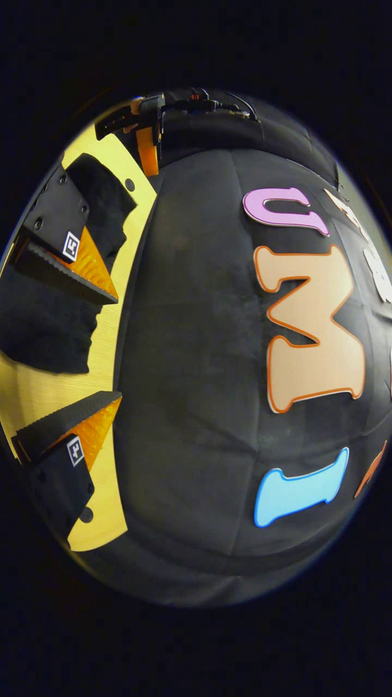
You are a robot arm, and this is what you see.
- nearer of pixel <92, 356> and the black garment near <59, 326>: black garment near <59, 326>
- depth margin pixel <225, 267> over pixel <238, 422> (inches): 2.7
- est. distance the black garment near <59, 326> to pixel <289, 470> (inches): 20.3
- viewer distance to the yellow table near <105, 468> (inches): 10.9
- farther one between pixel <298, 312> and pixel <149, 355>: pixel <149, 355>
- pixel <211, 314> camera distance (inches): 13.6
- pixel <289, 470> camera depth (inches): 8.6
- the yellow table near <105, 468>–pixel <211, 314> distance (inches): 16.0
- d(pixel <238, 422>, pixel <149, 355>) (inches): 9.6
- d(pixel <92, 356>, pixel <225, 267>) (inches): 13.8
